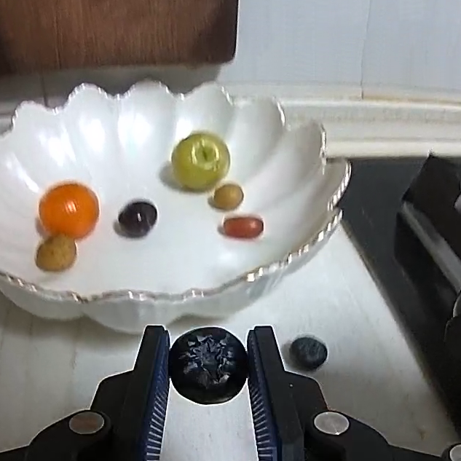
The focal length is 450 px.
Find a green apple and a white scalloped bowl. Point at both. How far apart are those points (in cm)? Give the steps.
Green apple: pixel (200, 162), depth ≈ 34.9 cm
White scalloped bowl: pixel (286, 160), depth ≈ 36.2 cm
Gap in the image plane ≈ 7.0 cm
Depth gap = 36.2 - 34.9 = 1.3 cm
Distance = sqrt(gap in the image plane^2 + depth gap^2) = sqrt(7.0^2 + 1.3^2) = 7.1 cm
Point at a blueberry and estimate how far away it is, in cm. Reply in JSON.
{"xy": [210, 365], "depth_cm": 11.4}
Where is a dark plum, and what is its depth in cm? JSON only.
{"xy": [137, 218], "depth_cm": 31.3}
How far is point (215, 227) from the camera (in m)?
0.338
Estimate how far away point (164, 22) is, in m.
0.363
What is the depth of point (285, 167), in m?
0.360
